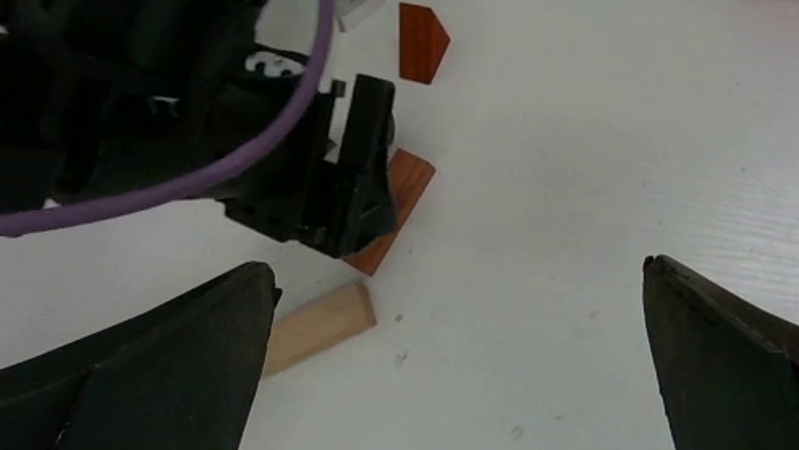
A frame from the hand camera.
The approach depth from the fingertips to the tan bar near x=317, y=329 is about twelve centimetres.
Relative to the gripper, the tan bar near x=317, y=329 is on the left.
